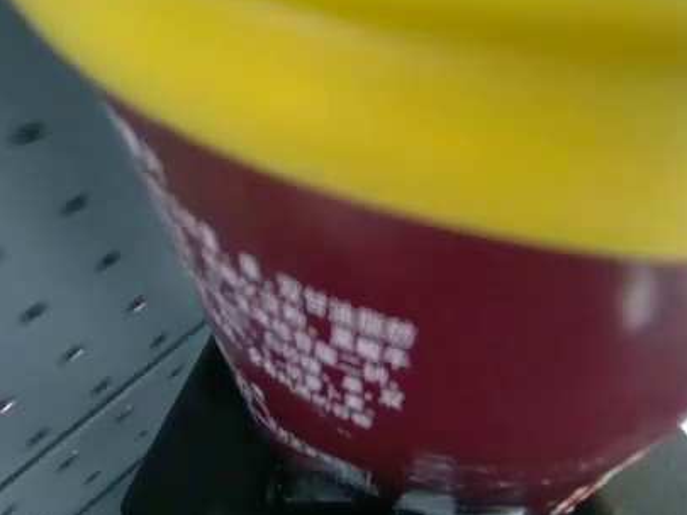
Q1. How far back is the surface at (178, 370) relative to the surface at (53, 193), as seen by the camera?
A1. 89 mm

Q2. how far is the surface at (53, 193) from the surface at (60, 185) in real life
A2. 3 mm

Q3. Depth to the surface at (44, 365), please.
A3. 174 mm

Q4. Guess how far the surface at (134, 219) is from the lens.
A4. 170 mm

